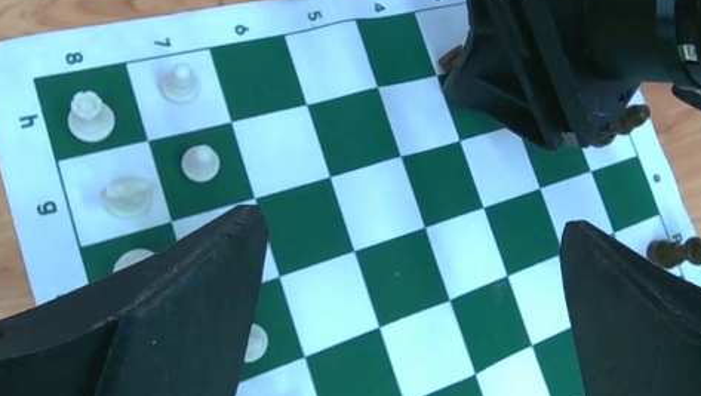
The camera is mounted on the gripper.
Prompt: whats closer to the camera the spot at pixel 86,12 or the spot at pixel 654,383
Format: JSON
Response: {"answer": "spot at pixel 654,383"}

Prompt: the depth at the board @ 368,189, in cm? Format: JSON
Response: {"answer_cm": 31.4}

Prompt: Now find how far the spot at pixel 654,383 is from the board @ 368,189. Measure in cm. Format: JSON
Response: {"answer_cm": 23.1}

Prompt: Does the spot at pixel 375,166 sit beyond the 50cm mark from the camera? Format: JSON
Response: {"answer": false}

